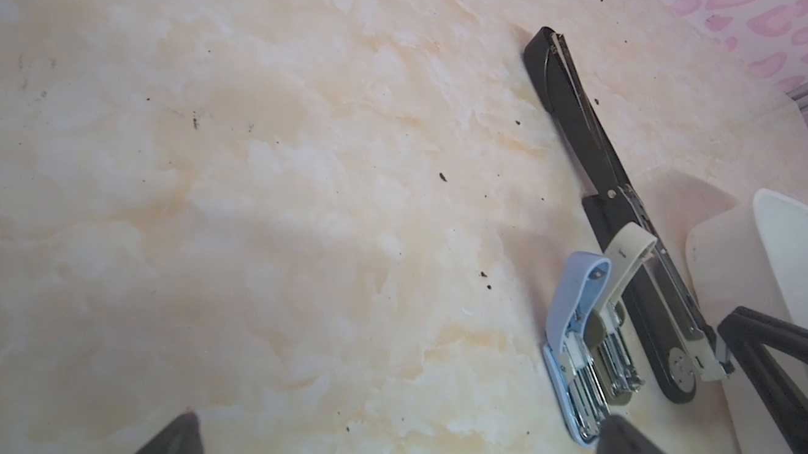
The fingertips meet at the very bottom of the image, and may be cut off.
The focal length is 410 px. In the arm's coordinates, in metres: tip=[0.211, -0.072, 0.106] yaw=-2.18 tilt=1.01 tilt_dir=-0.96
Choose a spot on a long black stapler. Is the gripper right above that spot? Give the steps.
Long black stapler: at (686, 355)
Spot straight below the gripper: (277, 431)
Error right in the picture ≈ 0.269 m
Error up in the picture ≈ 0.037 m
Picture right, in the arm's axes = (cos(yaw), sin(yaw)) = (cos(-2.18), sin(-2.18)) = (-0.572, -0.820)
Picture up, in the arm's axes = (-sin(yaw), cos(yaw)) = (0.820, -0.572)
Move = error right × picture right + error up × picture up = 0.269 × (-0.572, -0.820) + 0.037 × (0.820, -0.572) = (-0.124, -0.242) m
New position = tip + move = (0.211, -0.072) + (-0.124, -0.242) = (0.087, -0.314) m
Distance to move = √((-0.124)² + (-0.242)²) = 0.272 m
Lined up (within 0.02 m)? 0.272 ≥ 0.02, so no
